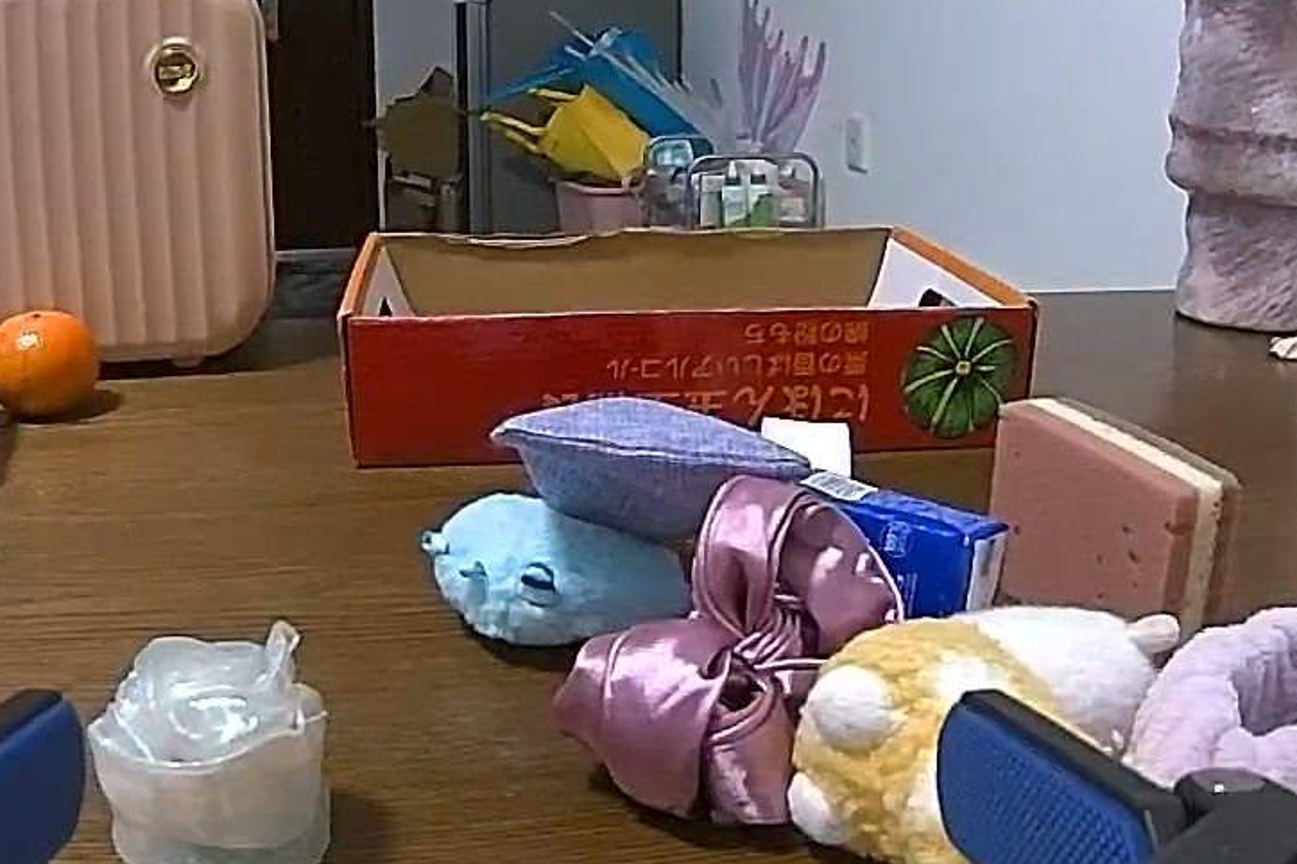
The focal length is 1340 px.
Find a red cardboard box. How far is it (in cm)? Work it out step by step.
Position in the image: (875, 328)
Edge pixels: (345, 351), (1034, 329)
Span in pixels = √((1034 - 345)² + (351 - 329)²) = 689 px
Actual span ≈ 32.5 cm
Depth = focal length × actual span / span in pixels = 1340 × 32.5 / 689 = 63.2 cm
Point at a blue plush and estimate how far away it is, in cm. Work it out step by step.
Position in the image: (536, 579)
Edge pixels: (556, 509), (556, 646)
Span in pixels = 646 - 509 = 137 px
Actual span ≈ 4.4 cm
Depth = focal length × actual span / span in pixels = 1340 × 4.4 / 137 = 43.0 cm
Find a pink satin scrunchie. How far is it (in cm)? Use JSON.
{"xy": [685, 708], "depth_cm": 32.3}
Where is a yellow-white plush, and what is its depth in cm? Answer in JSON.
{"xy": [864, 764], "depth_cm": 30.1}
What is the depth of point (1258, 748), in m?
0.265
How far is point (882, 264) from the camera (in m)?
0.823
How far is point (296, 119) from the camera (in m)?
5.034
